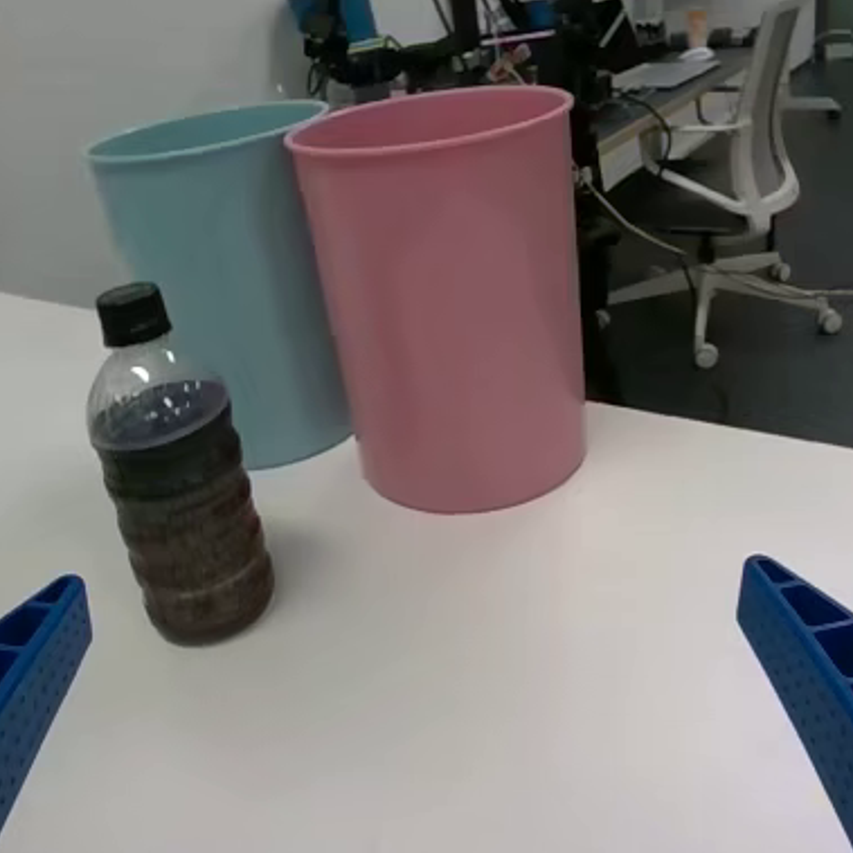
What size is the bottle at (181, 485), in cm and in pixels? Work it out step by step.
Actual size ≈ 18.2 cm
Opposite edges: (118, 290), (229, 632)
Size in pixels = √((229 - 118)² + (632 - 290)²) = 360 px
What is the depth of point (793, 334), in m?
2.474
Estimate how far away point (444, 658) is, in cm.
41.9
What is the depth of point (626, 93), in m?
2.298
